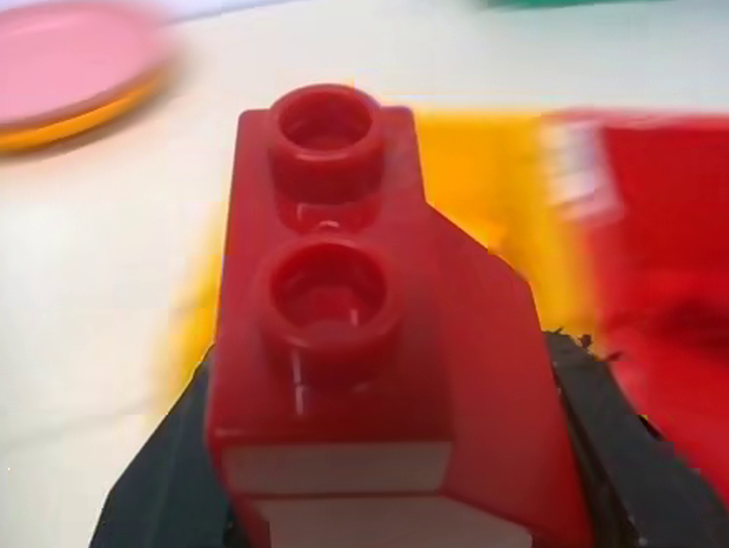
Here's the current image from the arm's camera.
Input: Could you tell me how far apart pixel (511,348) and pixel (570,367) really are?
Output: ~9 mm
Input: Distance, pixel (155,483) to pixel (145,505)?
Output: About 3 mm, straight-line.
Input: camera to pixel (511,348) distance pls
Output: About 72 mm from the camera.
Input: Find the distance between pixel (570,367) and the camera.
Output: Somewhere near 76 mm.
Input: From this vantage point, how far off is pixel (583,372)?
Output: Maybe 76 mm.
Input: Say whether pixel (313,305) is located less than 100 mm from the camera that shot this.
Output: yep
